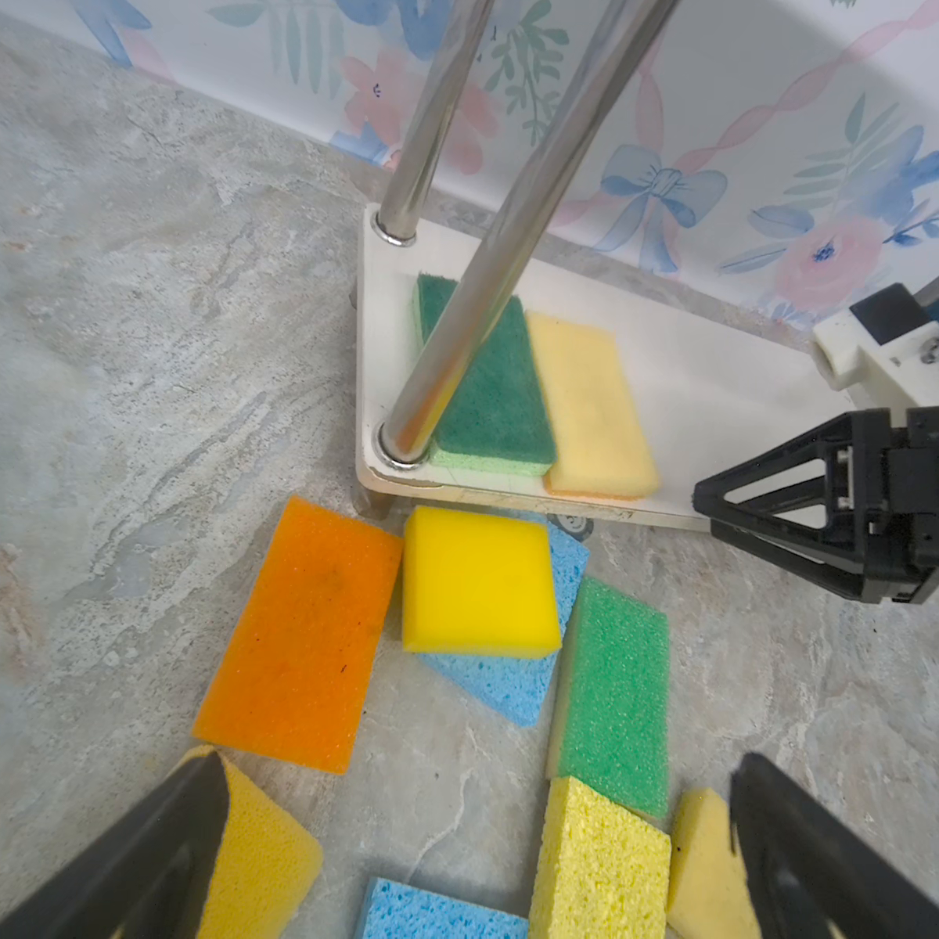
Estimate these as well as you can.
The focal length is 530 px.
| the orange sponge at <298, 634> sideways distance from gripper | 0.084 m left |
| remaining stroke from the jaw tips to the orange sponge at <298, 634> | 0.136 m |
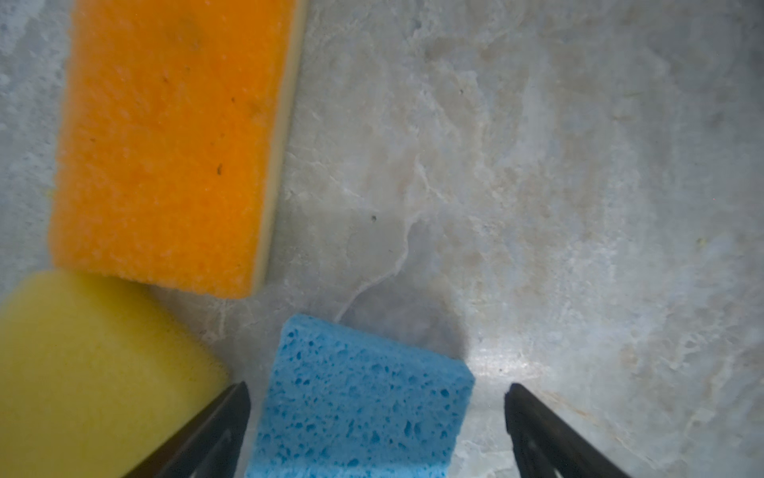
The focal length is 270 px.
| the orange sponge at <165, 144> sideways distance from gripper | 0.070 m left |
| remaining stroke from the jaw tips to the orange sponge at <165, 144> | 0.035 m |
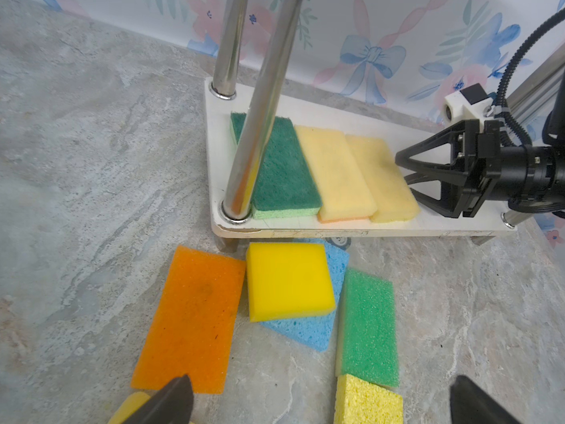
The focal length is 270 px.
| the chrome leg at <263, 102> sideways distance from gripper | 0.031 m left |
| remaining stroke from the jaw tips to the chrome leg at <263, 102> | 0.109 m |
